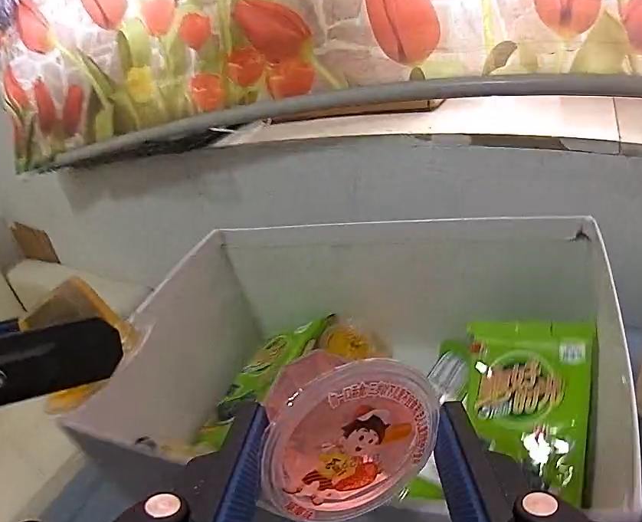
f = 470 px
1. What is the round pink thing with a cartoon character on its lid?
It looks like a small sealed plastic cup, probably of jelly or pudding.
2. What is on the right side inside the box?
A shiny green snack packet.
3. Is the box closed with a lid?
No, it's open.
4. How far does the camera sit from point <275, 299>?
0.396 metres
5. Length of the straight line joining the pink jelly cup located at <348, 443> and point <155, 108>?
0.537 metres
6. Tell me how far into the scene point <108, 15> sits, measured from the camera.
0.487 metres
